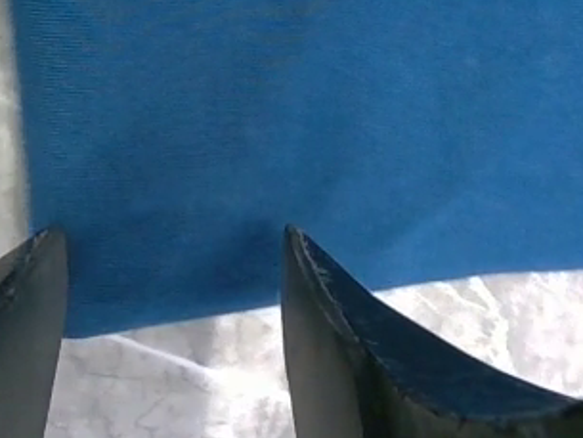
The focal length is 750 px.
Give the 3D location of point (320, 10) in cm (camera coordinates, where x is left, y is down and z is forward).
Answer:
(-0.6, -4.4, 15.6)

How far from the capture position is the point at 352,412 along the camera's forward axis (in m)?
0.081

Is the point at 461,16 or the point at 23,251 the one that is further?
the point at 461,16

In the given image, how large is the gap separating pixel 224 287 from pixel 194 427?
42 millimetres

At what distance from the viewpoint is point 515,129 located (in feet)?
0.620

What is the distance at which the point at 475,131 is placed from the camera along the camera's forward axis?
0.609 ft

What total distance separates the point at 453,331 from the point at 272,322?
0.185 feet

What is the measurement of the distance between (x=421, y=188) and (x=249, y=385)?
0.066 m

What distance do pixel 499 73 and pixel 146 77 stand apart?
8.5cm

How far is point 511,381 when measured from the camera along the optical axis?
8.4 cm

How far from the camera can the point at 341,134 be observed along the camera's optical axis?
0.564 feet

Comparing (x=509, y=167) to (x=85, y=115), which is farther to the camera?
(x=509, y=167)

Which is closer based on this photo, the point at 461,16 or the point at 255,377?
the point at 461,16

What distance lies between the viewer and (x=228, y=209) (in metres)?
0.170

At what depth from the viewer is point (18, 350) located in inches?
4.24

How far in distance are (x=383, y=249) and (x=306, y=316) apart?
7.9 cm

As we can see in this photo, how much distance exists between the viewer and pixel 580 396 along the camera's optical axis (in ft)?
0.829

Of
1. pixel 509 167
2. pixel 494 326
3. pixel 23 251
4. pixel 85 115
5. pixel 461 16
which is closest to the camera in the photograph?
pixel 23 251

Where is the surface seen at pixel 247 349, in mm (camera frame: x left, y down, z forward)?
(11, 32, 192)

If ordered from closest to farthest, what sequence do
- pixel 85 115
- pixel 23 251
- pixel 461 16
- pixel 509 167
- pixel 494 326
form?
pixel 23 251 < pixel 85 115 < pixel 461 16 < pixel 509 167 < pixel 494 326

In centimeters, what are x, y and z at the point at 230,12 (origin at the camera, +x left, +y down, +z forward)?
(1.2, -4.2, 14.9)

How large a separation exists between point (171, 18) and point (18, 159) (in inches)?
1.69

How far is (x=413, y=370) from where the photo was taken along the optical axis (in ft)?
0.275
